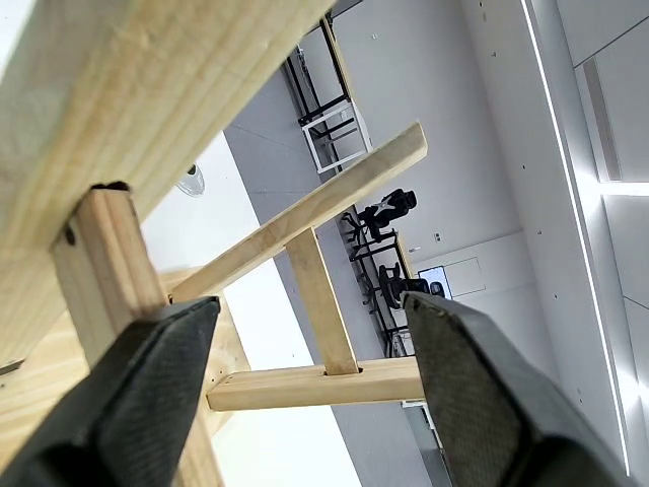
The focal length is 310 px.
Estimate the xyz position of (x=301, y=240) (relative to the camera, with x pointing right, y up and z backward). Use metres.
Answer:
(-0.012, 0.022, -0.224)

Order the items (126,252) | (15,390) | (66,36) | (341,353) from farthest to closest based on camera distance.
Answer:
(341,353)
(15,390)
(126,252)
(66,36)

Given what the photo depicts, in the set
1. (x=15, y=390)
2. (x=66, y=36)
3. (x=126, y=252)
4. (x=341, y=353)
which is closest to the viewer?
(x=66, y=36)

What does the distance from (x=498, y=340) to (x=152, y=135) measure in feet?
0.305

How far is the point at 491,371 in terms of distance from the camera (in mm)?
58

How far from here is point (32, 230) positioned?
82 mm

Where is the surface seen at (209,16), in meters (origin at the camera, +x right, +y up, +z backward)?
(-0.021, 0.049, -0.060)

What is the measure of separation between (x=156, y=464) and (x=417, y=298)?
0.077 m

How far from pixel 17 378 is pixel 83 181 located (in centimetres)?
15.0

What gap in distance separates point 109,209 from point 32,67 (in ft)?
0.105

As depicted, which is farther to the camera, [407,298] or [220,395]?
[220,395]

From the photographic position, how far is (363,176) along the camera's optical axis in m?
0.205

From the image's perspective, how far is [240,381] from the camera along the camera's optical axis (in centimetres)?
26.4

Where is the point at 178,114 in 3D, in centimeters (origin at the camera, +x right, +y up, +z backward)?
(-3.4, 3.8, -7.5)

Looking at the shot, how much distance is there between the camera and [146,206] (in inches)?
3.89

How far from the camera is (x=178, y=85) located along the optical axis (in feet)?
0.224

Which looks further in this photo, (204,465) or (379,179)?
(379,179)

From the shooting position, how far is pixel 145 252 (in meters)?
0.083

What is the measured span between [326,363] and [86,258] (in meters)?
0.175

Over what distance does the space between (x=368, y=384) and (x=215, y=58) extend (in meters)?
0.194

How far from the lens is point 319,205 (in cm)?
21.4

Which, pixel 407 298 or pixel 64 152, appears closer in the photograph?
pixel 64 152

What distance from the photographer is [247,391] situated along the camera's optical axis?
0.246 metres
